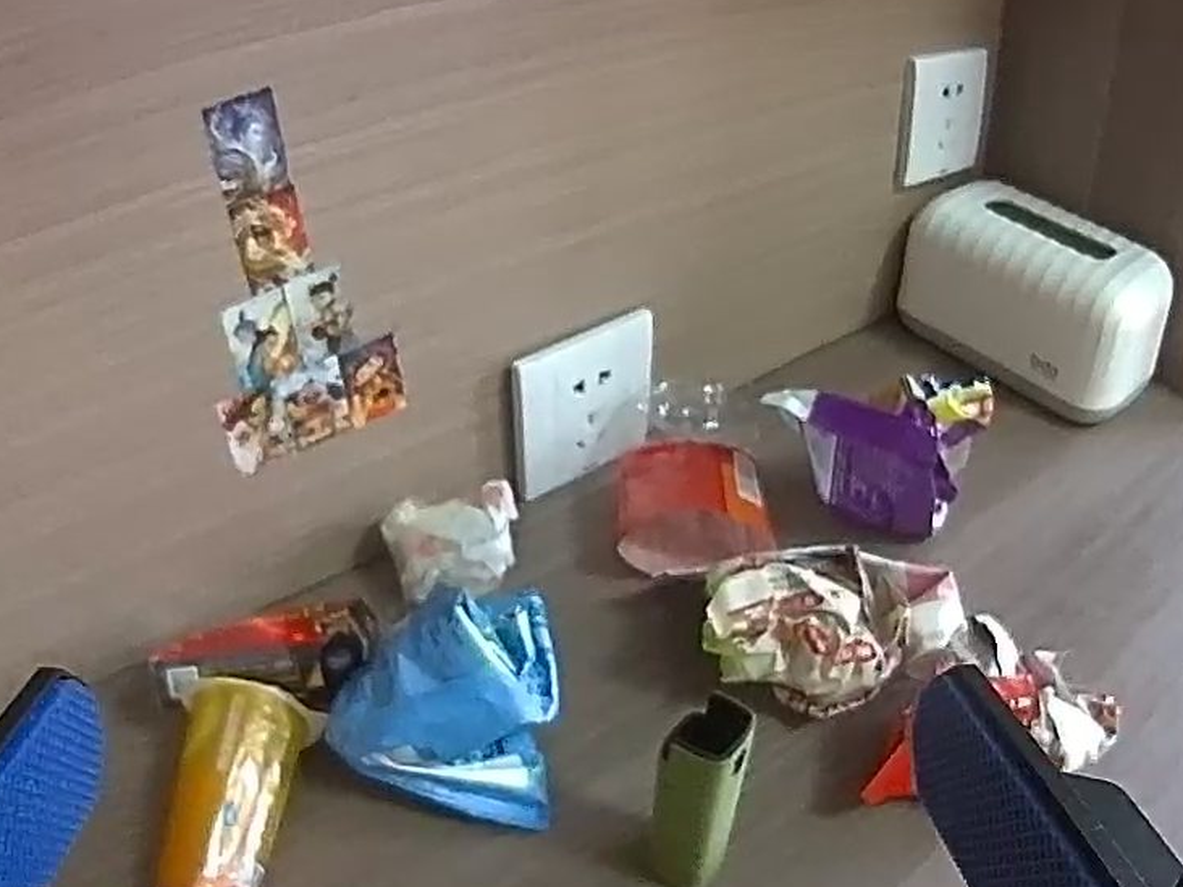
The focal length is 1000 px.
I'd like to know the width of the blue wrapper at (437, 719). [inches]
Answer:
about 3.3 inches
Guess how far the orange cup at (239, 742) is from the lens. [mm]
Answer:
about 352 millimetres
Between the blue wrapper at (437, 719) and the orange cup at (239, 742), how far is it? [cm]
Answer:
about 7.6 centimetres
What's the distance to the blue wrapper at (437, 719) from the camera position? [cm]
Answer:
about 34.8 centimetres
